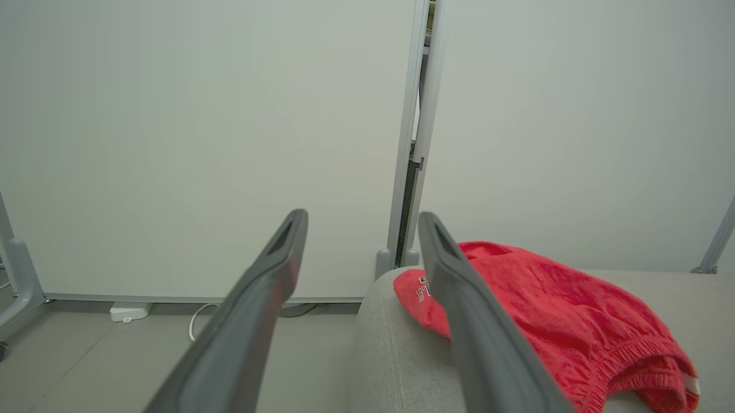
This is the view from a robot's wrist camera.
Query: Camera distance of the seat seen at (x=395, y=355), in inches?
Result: About 13.4 inches from the camera.
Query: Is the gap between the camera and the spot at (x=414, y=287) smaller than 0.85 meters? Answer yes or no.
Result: Yes
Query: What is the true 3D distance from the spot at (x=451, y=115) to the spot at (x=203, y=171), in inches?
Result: About 23.9 inches.
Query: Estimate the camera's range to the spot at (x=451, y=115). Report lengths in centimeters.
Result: About 67.7 centimeters from the camera.
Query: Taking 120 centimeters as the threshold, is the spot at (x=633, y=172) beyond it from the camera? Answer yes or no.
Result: No
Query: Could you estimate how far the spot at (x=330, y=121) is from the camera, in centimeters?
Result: It's 65.8 centimeters away.
